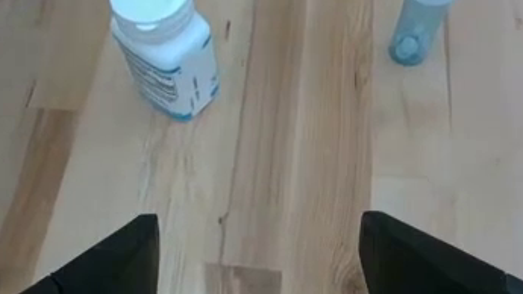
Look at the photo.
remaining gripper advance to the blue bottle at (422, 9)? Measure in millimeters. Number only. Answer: 170
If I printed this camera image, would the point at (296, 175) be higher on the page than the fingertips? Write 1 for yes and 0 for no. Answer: 1
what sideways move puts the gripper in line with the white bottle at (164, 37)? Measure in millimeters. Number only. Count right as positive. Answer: -34
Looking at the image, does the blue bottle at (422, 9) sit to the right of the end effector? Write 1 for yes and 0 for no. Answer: 1
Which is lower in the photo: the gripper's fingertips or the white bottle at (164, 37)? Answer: the gripper's fingertips
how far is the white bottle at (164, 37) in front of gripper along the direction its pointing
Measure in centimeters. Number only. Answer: 14
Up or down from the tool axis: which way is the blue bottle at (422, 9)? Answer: up
